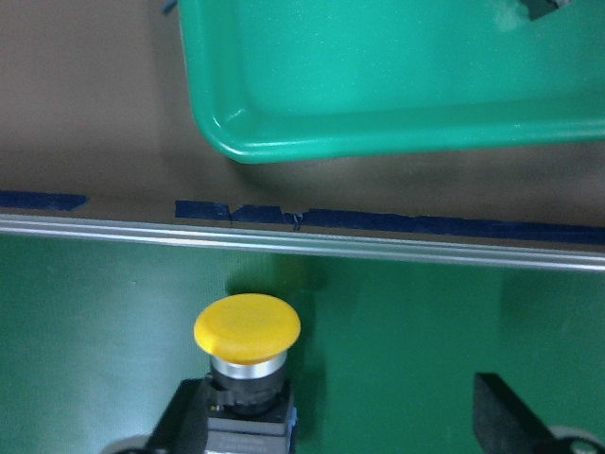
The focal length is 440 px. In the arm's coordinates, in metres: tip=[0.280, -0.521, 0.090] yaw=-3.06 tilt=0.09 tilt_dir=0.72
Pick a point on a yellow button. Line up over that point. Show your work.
Yellow button: at (247, 328)
Spot straight below the gripper: (336, 352)
Gap right in the picture ≈ -0.034 m
Gap up in the picture ≈ 0.019 m
Picture right, in the arm's axes = (cos(yaw), sin(yaw)) = (cos(-3.06), sin(-3.06)) = (-0.997, -0.082)
Picture up, in the arm's axes = (-sin(yaw), cos(yaw)) = (0.082, -0.997)
Move = gap right × picture right + gap up × picture up = -0.034 × (-0.997, -0.082) + 0.019 × (0.082, -0.997) = (0.035, -0.016) m
New position = tip + move = (0.280, -0.521) + (0.035, -0.016) = (0.315, -0.537) m
Length of the move = √(0.035² + (-0.016)²) = 0.038 m
Lined up to begin with (within 0.02 m)? 0.038 ≥ 0.02, so no
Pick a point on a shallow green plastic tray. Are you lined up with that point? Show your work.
Shallow green plastic tray: at (303, 79)
Spot straight below the gripper: (336, 352)
Gap right in the picture ≈ -0.015 m
Gap up in the picture ≈ 0.121 m
Picture right, in the arm's axes = (cos(yaw), sin(yaw)) = (cos(-3.06), sin(-3.06)) = (-0.997, -0.082)
Picture up, in the arm's axes = (-sin(yaw), cos(yaw)) = (0.082, -0.997)
Move = gap right × picture right + gap up × picture up = -0.015 × (-0.997, -0.082) + 0.121 × (0.082, -0.997) = (0.025, -0.119) m
New position = tip + move = (0.280, -0.521) + (0.025, -0.119) = (0.305, -0.640) m
Length of the move = √(0.025² + (-0.119)²) = 0.122 m
Lined up (within 0.02 m)? 0.122 ≥ 0.02, so no
